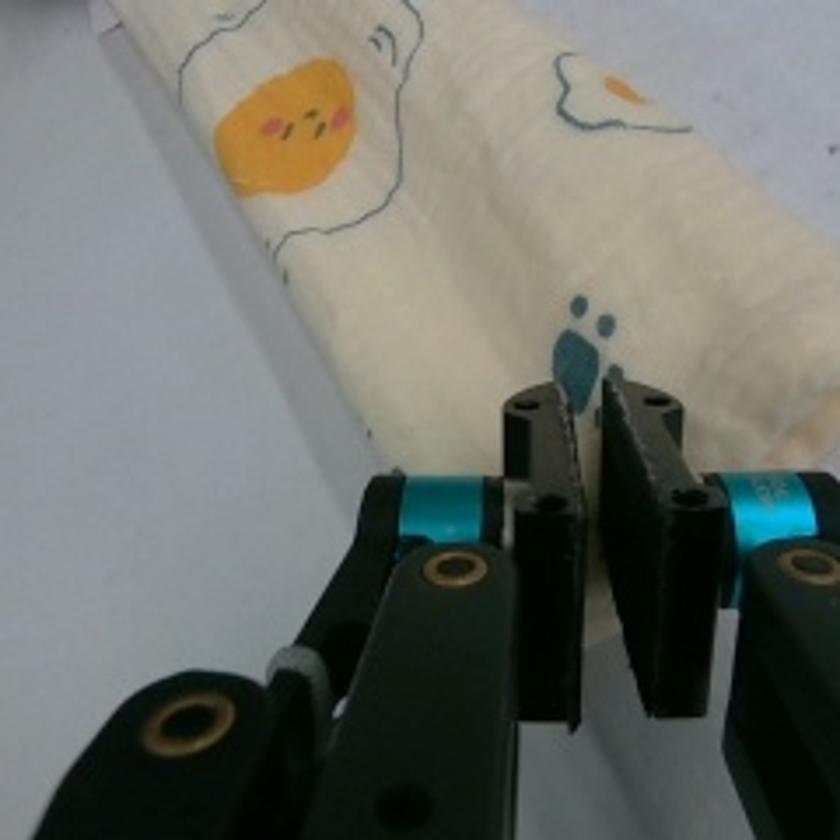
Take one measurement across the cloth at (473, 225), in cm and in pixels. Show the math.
True size ≈ 7.8 cm
Endpoints: (341, 382), (606, 70)
Size in the image = √((606 − 341)² + (382 − 70)²) = 409 px
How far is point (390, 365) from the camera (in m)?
0.129
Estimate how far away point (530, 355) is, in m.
0.120
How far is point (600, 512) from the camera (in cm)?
9.9
